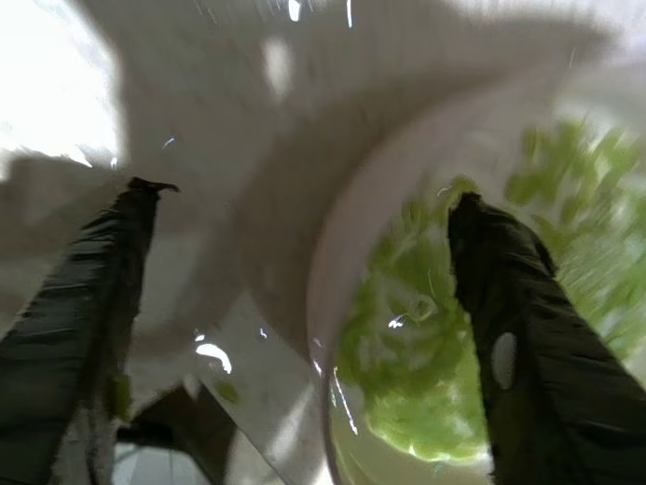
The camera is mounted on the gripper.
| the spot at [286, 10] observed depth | 147 millimeters |
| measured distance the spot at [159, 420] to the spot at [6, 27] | 111 millimeters |
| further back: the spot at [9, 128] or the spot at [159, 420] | the spot at [159, 420] |
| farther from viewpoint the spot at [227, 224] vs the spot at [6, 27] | the spot at [227, 224] |
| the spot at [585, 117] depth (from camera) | 156 millimeters |
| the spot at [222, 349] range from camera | 170 millimeters |
